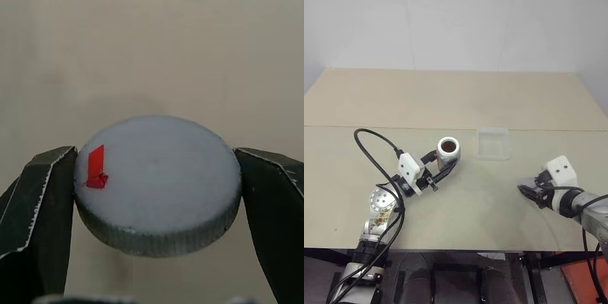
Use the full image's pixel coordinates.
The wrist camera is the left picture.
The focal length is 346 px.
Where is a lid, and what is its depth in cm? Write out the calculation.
Position in the image: (158, 182)
Endpoints: (74, 186), (240, 186)
Size in pixels = 240 - 74 = 166 px
Physical size ≈ 4.2 cm
Distance = focal length × physical size / size in pixels = 346 × 4.2 / 166 = 8.8 cm
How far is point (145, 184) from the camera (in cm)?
8.4
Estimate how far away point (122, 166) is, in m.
0.089
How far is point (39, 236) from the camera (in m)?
0.064
